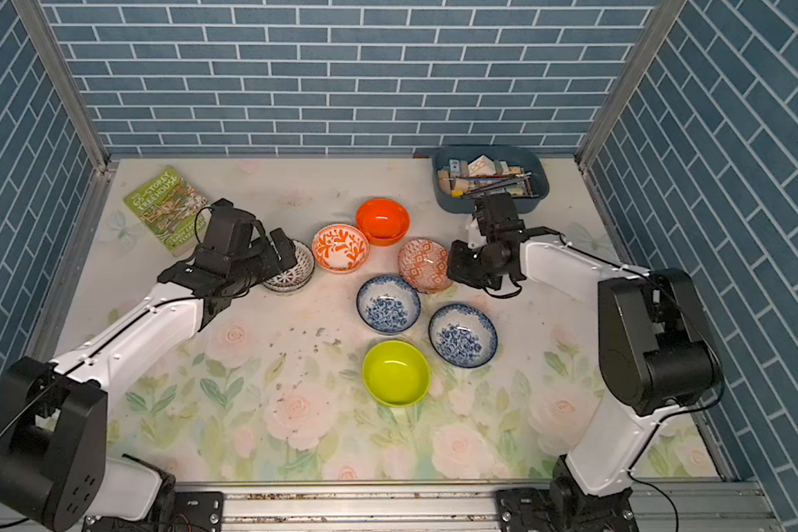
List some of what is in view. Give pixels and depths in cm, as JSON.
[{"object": "lime green bowl", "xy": [398, 373], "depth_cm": 89.3}, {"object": "plain orange bowl", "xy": [381, 221], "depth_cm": 108.6}, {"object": "art supplies in bin", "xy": [482, 176], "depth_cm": 116.7}]
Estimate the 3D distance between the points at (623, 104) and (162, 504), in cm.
115.4
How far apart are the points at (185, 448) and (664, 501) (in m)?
0.683
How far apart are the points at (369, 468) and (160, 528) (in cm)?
31.6
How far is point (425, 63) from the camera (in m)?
1.072
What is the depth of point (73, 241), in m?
1.135
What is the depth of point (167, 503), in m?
0.665
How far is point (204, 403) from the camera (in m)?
0.865
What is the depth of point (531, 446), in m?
0.826
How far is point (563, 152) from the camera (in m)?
1.275
